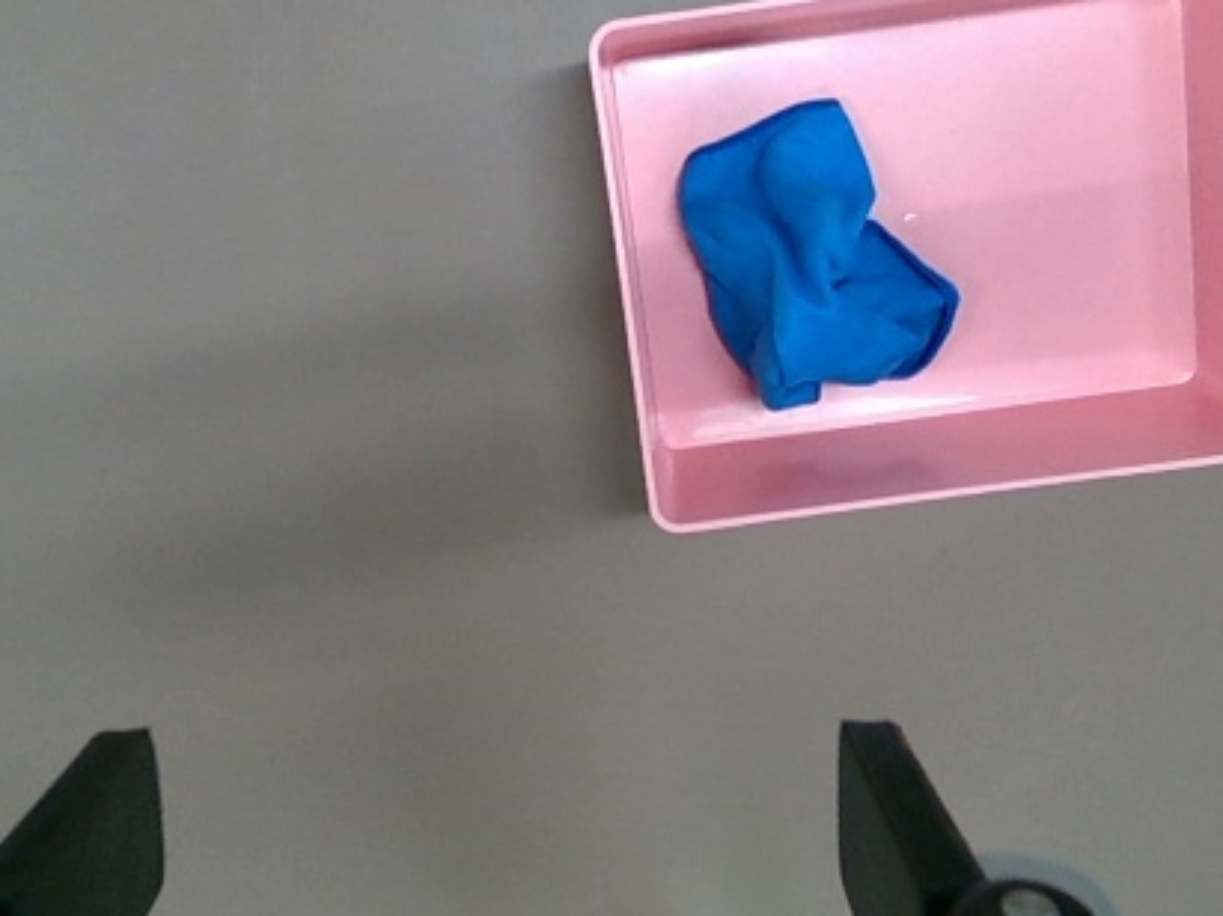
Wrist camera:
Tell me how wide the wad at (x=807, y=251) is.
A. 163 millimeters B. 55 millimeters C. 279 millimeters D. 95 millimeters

D

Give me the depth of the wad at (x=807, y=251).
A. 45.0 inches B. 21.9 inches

B

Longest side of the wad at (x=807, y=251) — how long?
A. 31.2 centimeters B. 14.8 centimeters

B

